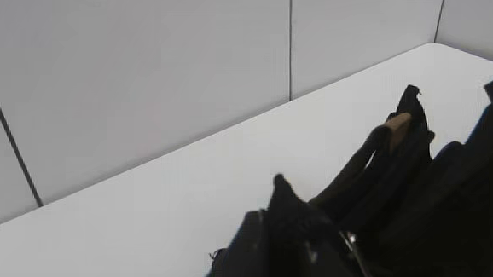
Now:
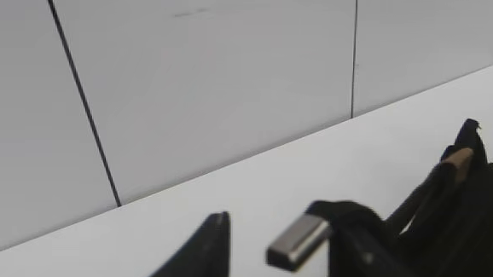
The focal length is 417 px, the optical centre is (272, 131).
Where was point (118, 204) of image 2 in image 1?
[39, 205]
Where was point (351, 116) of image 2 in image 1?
[290, 98]
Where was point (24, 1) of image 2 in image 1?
out of view
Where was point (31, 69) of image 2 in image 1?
out of view
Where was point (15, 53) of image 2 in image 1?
out of view
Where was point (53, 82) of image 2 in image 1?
out of view
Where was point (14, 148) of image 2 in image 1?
out of view
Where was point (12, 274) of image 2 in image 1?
out of view
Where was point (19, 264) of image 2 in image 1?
out of view
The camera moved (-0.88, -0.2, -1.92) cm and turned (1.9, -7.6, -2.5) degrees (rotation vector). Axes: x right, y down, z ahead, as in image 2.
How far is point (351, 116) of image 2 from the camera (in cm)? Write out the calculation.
Same point in image 1: (290, 98)
Lens distortion: small
With the camera's turn undone = (290, 98) rotated by (-1.9, 7.6, 2.5) degrees = (347, 114)
Shift in x = 347 - 351 = -4 px, too small to triangulate
Depth ~ 60.8 cm
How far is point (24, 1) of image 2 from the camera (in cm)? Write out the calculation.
Same point in image 1: out of view, so can't triangulate
Depth ~ 33.9 cm
